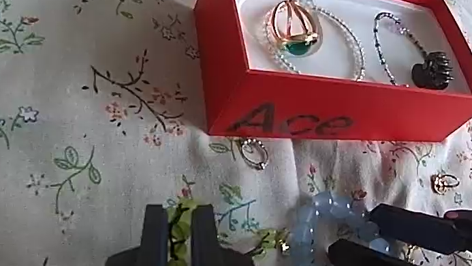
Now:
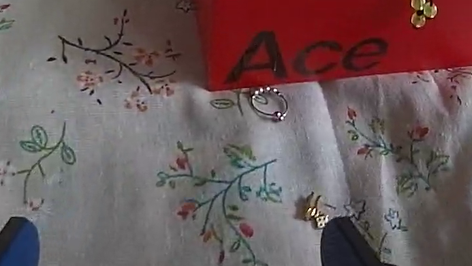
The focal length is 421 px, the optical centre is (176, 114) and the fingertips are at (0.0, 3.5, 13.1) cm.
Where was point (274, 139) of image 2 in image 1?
[256, 183]
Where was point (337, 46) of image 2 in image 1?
[316, 119]
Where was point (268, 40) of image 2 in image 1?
[268, 109]
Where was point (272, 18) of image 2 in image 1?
[277, 95]
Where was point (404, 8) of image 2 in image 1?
[375, 101]
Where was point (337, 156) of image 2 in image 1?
[298, 202]
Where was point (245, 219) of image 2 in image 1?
[232, 244]
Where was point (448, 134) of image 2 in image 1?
[380, 200]
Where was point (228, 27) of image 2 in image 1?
[243, 96]
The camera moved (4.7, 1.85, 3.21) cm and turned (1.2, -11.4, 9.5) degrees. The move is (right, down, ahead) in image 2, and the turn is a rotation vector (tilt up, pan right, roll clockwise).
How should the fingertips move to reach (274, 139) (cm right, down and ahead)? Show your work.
Match in image 1: (256, 183)
Lens distortion: small
Without the rotation = (256, 183) rotated by (-1.2, 11.4, -9.5) degrees = (360, 174)
Shift in x = 360 - 274 = 86 px
Pixels from centre = 360 - 176 = 184 px
Depth = (focal length * move right - pixels from centre * move ahead) / shift = (421 * 4.7 - 184 * 3.21) / 86 = (1978.7 - 590.64) / 86 = 1388.06 / 86 = 16.1 cm
Right of the camera = (x - centre x) * depth / focal length = (274 - 176) * 16.1 / 421 = 3.7 cm
Down from the camera = (y - centre y) * depth / focal length = (139 - 114) * 16.1 / 421 = 1.0 cm
Offset = (right, down, depth) - fingertips = (3.7, 1.0, 16.1) - (0.0, 3.5, 13.1) = (3.7, -2.5, 3.0) cm
Between the fingers? no
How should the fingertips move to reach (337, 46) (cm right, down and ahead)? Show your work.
Match in image 1: (316, 119)
Lens distortion: noticeable, but triangulation still works here
Without the rotation = (316, 119) rotated by (-1.2, 11.4, -9.5) degrees = (416, 96)
Shift in x = 416 - 337 = 79 px
Pixels from centre = 416 - 176 = 240 px
Depth = (focal length * move right - pixels from centre * move ahead) / shift = (421 * 4.7 - 240 * 3.21) / 79 = (1978.7 - 770.4) / 79 = 1208.3 / 79 = 15.3 cm
Right of the camera: about 6.2 cm
Down from the camera: about -2.6 cm
Offset = (right, down, depth) - fingertips = (6.2, -2.6, 15.3) - (0.0, 3.5, 13.1) = (6.2, -6.1, 2.2) cm
Between the fingers? no
